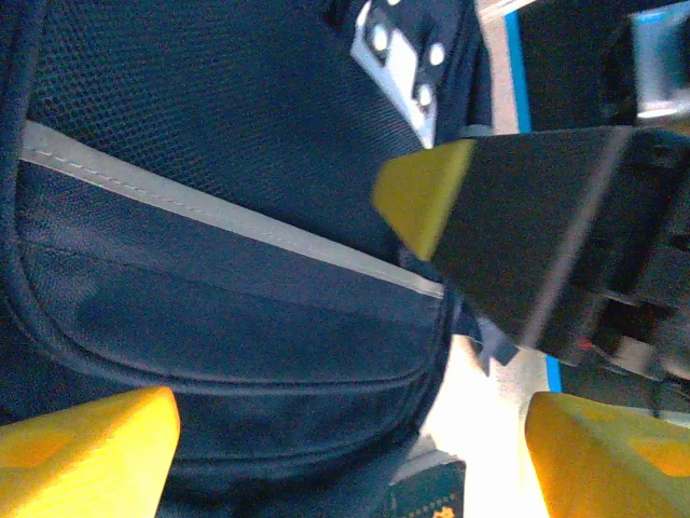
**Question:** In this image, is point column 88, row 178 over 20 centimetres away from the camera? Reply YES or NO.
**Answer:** NO

